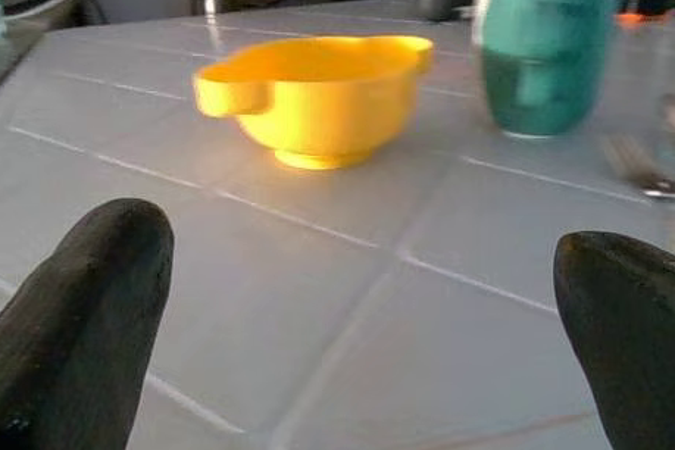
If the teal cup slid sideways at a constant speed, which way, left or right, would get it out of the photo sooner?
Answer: right
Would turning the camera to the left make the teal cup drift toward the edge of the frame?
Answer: yes
